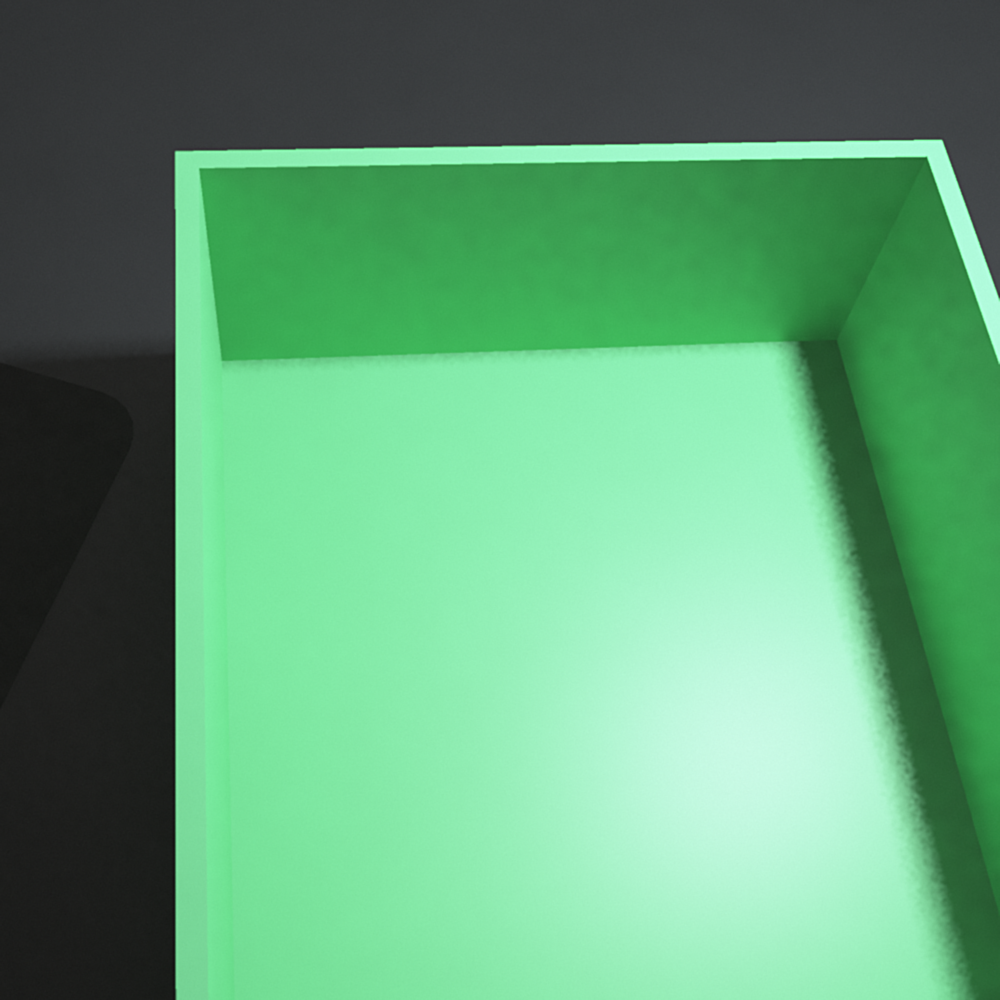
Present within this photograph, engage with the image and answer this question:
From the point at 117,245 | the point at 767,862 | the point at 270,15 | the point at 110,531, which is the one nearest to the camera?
the point at 767,862

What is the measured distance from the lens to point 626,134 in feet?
1.712

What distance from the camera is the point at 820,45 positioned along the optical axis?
556mm

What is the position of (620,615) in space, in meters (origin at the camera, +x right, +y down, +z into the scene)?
(0.035, 0.034, 0.419)

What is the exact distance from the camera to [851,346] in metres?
0.467

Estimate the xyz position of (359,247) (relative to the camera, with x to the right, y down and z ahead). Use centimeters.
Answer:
(-4.0, -7.2, 41.2)

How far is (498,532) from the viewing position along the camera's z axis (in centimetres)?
42.9

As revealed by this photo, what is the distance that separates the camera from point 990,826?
0.387 meters

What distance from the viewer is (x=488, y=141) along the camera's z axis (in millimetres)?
514

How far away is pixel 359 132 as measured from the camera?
510mm

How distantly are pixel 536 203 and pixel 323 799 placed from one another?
6.84 inches

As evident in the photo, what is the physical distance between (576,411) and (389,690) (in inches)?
4.39

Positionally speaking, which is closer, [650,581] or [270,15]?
[650,581]

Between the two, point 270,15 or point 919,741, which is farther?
point 270,15

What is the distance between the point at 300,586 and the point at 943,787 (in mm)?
189

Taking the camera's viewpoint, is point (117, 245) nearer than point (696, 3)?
Yes

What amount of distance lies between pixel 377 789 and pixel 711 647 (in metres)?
0.105

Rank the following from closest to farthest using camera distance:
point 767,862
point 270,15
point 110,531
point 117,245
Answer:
point 767,862 → point 110,531 → point 117,245 → point 270,15

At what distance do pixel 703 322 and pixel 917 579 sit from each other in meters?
0.106

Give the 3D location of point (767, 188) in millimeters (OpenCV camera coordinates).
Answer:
(76, -88, 410)

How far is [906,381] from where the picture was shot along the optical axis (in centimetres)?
42.6

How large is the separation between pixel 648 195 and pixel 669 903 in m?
0.194

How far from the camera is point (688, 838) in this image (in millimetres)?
387
